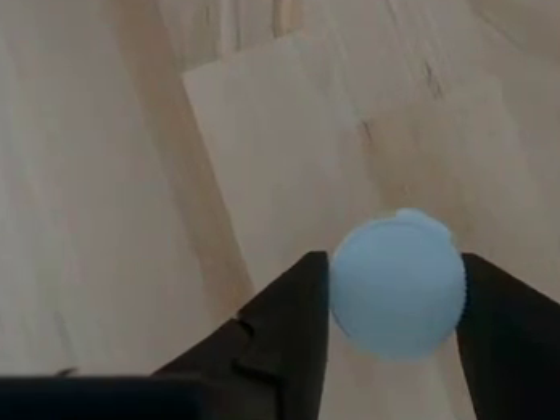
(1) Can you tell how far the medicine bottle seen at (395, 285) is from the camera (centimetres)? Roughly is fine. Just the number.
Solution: 9
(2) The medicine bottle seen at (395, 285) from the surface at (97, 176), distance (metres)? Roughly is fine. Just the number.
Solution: 0.12
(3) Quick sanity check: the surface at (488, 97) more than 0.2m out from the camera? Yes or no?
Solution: No.
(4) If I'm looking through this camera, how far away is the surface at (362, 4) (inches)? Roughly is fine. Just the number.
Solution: 7
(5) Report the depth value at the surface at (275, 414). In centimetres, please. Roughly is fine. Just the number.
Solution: 6
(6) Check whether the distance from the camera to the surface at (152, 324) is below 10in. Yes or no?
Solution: Yes.
